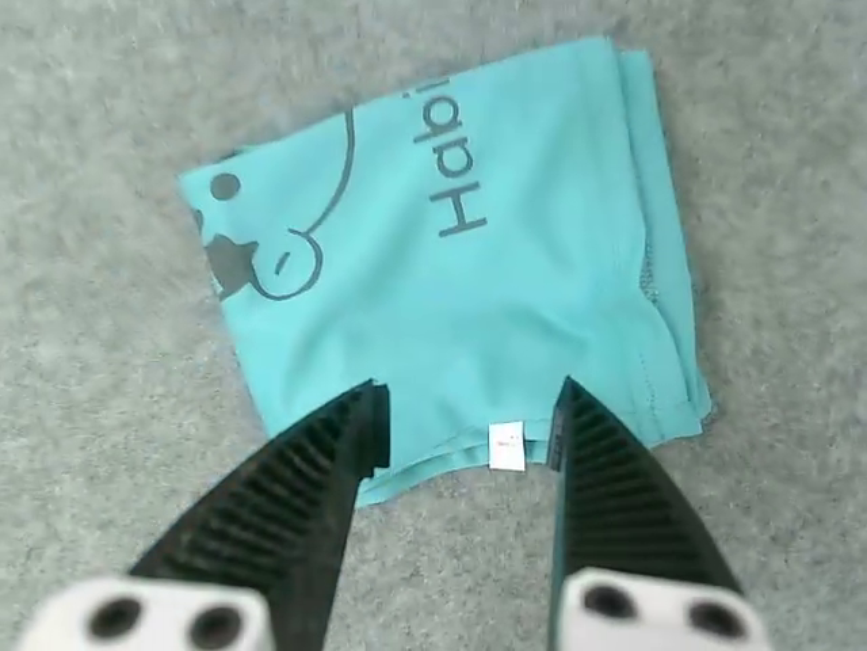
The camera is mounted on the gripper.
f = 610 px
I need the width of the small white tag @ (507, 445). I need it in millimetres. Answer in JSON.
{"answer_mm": 13}
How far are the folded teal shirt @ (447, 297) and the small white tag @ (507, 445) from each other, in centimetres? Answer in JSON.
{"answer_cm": 5.9}
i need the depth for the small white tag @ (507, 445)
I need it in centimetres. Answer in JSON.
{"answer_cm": 22.6}
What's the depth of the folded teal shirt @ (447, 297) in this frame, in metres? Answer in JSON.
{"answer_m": 0.225}
